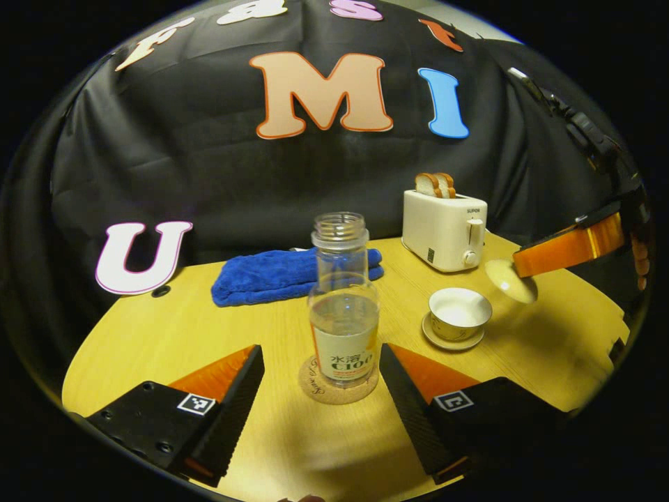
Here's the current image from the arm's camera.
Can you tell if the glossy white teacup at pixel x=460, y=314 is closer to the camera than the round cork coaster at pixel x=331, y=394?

no

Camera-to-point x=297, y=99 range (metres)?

approximately 0.353 m

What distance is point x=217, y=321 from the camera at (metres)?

approximately 0.297 m

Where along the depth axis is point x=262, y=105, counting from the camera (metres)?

approximately 0.378 m

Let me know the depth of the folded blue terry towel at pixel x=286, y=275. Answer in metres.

approximately 0.381 m

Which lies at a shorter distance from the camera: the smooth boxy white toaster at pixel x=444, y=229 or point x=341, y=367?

point x=341, y=367

